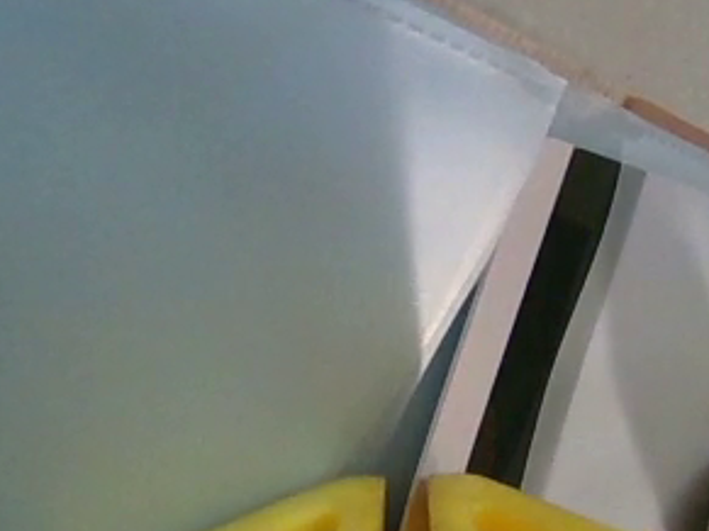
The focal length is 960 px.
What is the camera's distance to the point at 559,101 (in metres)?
0.09

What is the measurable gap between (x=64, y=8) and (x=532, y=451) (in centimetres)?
6.7

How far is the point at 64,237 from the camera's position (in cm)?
6.6

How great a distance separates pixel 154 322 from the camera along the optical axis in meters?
0.07

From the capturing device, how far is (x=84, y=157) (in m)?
0.07

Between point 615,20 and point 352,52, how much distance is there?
0.04 metres

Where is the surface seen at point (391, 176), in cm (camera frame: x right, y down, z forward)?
(0.3, -0.8, 8.1)

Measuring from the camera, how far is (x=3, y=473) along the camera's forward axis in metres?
0.07

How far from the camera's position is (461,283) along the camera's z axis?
9.0 cm

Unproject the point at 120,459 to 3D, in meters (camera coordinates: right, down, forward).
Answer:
(-0.017, 0.014, 0.074)

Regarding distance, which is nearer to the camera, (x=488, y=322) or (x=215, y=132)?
(x=215, y=132)

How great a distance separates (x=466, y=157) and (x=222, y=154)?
2.4 cm

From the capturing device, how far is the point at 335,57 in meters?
0.07

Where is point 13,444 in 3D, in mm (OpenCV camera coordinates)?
(-23, 12, 68)

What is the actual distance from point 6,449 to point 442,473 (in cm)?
4.1

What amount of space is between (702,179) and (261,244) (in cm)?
5.8

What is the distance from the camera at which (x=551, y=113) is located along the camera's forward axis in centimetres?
9.0

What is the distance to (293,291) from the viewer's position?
7.8 cm

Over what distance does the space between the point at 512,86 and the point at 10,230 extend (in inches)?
1.78

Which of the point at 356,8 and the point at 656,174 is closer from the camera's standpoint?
the point at 356,8

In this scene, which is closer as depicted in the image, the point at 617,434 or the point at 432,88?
the point at 432,88
